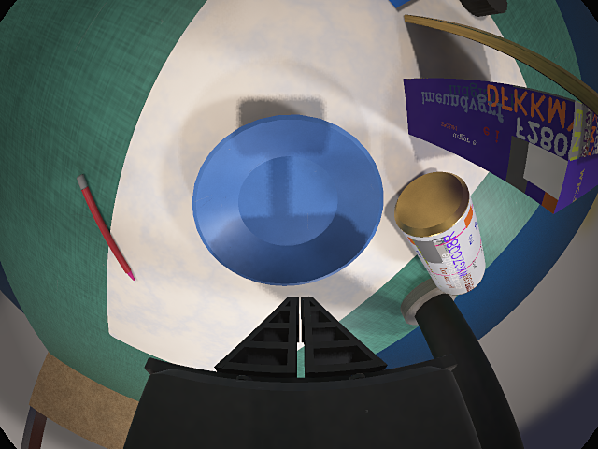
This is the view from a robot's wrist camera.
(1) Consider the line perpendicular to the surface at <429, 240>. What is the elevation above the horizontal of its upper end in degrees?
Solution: 49°
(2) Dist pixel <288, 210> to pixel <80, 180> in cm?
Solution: 20.1 cm
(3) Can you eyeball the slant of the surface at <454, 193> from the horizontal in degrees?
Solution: 90°
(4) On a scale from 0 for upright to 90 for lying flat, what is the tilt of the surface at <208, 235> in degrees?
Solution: 55°
